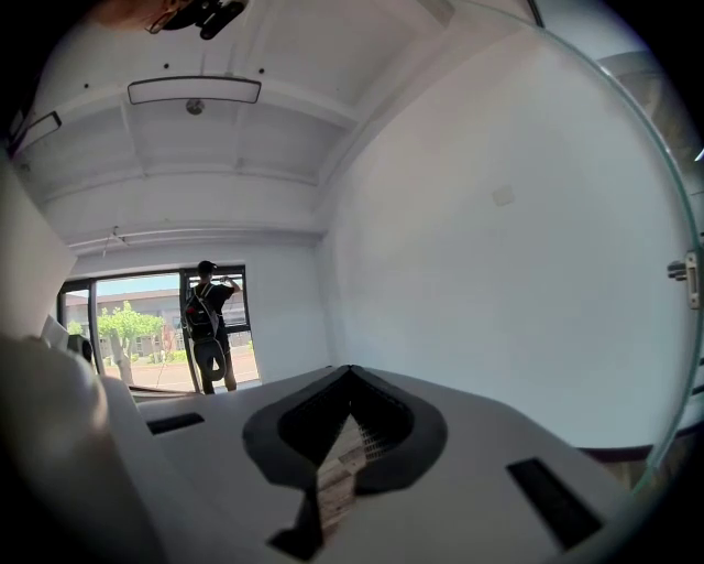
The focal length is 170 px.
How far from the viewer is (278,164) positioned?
2108 millimetres

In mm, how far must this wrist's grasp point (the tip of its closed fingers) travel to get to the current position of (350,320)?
1755

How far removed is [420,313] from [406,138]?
4.318 feet

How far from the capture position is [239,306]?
2.12 meters

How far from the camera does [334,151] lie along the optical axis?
1.96m

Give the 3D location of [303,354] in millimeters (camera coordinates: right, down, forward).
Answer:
(-684, 986, 2206)

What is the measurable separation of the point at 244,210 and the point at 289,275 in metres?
1.09

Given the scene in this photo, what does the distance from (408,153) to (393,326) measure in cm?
134.6

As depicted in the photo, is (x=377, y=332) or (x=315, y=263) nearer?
(x=377, y=332)

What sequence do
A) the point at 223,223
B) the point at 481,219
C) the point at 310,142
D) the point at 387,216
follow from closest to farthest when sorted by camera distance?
the point at 481,219
the point at 387,216
the point at 223,223
the point at 310,142

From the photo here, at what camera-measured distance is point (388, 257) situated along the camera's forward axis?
1291mm

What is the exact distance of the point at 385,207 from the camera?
1.26 meters

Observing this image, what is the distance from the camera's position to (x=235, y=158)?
174.9 centimetres

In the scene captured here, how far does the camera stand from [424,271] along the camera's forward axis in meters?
1.05

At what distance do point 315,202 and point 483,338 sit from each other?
2.64 meters

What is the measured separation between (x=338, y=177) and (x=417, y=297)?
5.489 ft

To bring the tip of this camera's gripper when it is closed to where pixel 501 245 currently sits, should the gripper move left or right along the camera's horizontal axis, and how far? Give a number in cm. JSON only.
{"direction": "right", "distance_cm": 75.4}

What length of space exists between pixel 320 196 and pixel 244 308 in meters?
1.96

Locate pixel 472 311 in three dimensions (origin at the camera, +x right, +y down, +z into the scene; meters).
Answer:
(0.676, 0.149, 0.803)

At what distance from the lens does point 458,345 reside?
0.88 metres

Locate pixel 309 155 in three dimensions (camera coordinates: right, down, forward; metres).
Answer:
(-0.629, -1.943, 2.104)

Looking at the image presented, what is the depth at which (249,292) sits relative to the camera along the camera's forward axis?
200.1cm

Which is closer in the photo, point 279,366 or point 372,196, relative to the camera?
point 372,196

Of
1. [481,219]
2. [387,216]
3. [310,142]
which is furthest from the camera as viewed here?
[310,142]

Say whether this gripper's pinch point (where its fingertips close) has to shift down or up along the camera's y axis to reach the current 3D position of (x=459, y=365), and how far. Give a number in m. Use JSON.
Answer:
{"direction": "down", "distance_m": 0.446}

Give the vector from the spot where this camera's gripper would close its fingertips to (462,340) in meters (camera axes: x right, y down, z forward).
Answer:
(0.667, 0.282, 0.746)

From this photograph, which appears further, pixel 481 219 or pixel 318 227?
pixel 318 227
